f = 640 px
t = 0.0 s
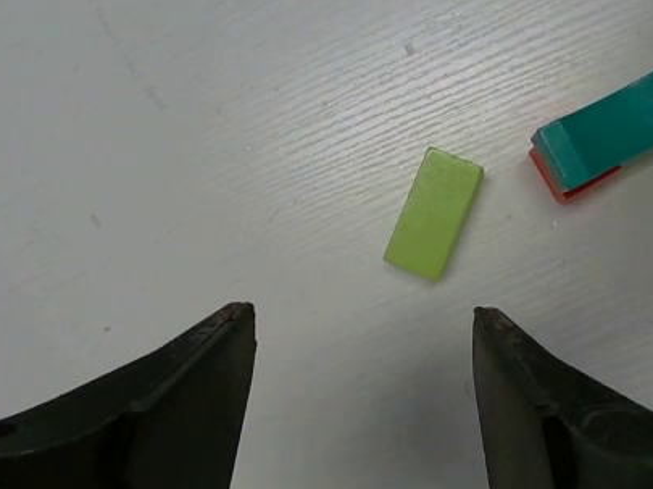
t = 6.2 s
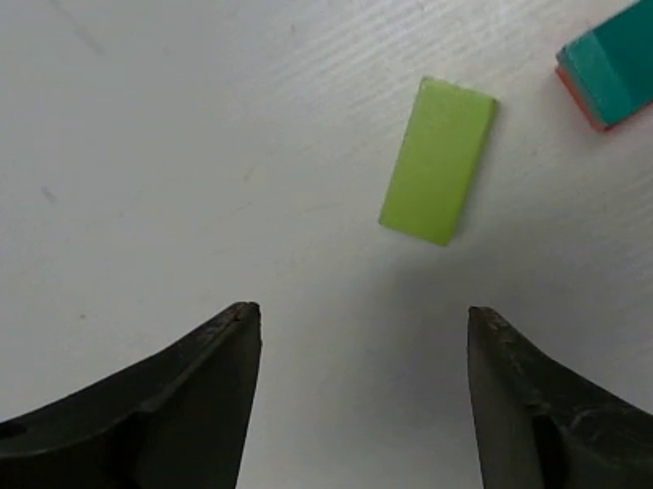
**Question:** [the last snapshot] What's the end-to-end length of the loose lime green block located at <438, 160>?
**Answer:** approximately 4.9 cm

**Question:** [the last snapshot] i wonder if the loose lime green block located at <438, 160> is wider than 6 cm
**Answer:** no

